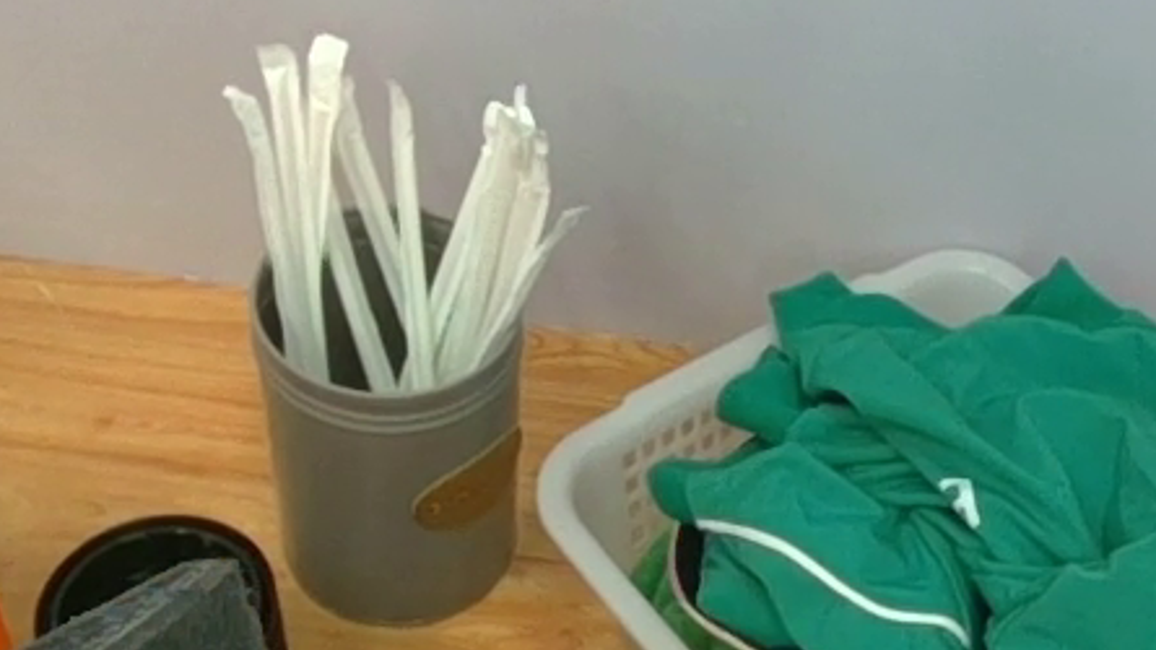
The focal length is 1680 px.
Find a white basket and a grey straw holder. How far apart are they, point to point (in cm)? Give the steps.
White basket: pixel (598, 510), depth ≈ 69.6 cm
Grey straw holder: pixel (390, 458), depth ≈ 65.2 cm
Difference in the image plane ≈ 8.0 cm
Depth difference = 69.6 - 65.2 = 4.4 cm
Straight-line distance = sqrt(difference in the image plane^2 + depth difference^2) = sqrt(8.0^2 + 4.4^2) = 9.1 cm
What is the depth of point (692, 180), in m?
0.787
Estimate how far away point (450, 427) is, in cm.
65.2
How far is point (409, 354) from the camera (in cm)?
72.0
